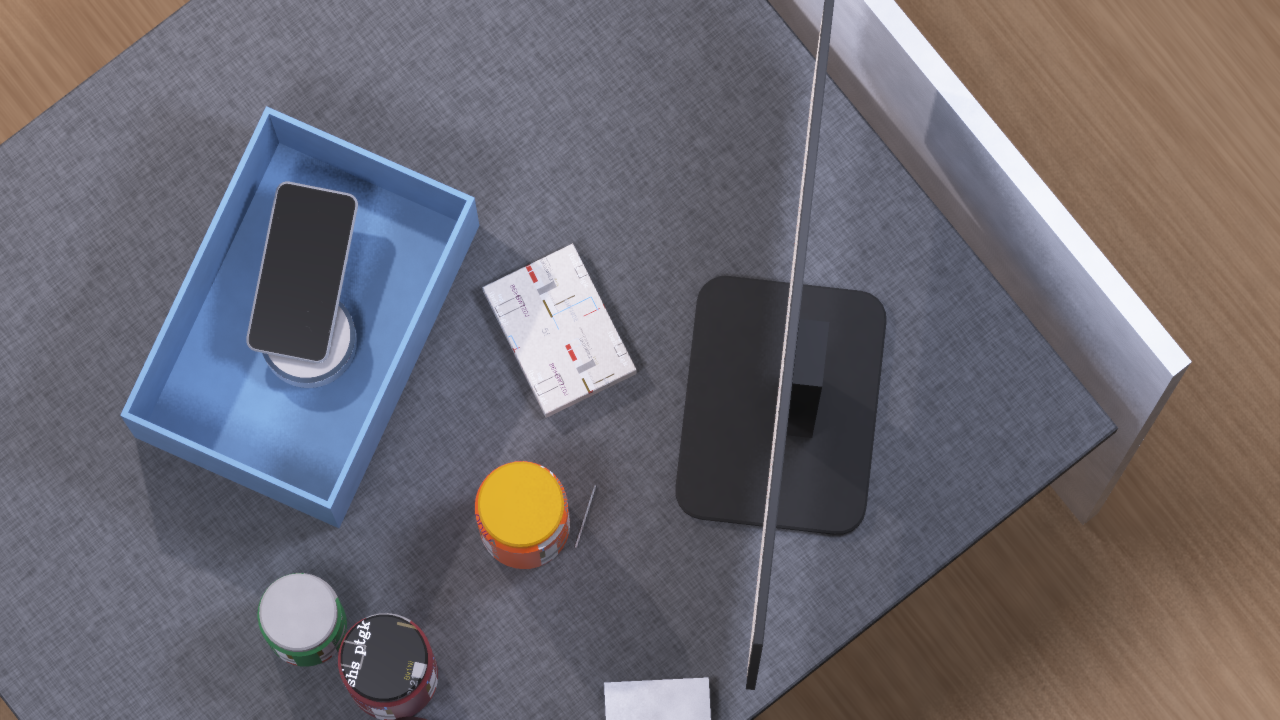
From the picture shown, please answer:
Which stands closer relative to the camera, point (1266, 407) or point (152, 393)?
point (152, 393)

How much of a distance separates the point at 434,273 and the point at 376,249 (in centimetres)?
13.8

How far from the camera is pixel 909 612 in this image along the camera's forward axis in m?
5.009

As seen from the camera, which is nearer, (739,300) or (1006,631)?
(739,300)

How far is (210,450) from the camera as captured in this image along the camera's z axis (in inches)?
166.99

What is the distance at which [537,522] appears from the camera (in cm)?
422.1

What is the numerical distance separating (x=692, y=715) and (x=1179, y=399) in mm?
941

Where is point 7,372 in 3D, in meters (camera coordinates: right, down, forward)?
(-0.563, 0.011, 4.376)

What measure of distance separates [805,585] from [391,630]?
0.388 m

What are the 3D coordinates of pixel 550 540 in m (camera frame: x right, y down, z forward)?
(-0.077, 0.156, 4.237)

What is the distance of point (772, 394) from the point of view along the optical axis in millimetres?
4360

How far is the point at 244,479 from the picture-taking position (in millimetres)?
4304

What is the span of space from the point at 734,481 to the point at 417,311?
1.068 ft

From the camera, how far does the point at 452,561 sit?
434.5cm

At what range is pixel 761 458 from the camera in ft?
14.272

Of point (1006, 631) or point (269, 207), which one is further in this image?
point (1006, 631)

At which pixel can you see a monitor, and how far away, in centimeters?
[750,393], 436.0 centimeters

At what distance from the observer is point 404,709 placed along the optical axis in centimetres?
424.8
